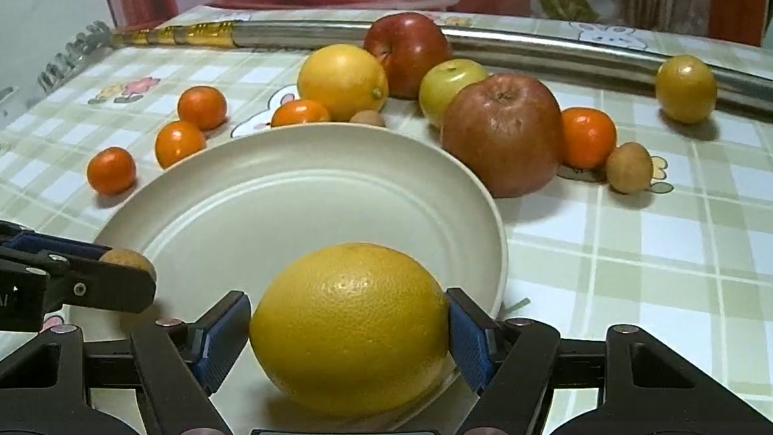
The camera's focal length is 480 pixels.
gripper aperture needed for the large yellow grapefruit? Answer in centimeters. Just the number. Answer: 5.4
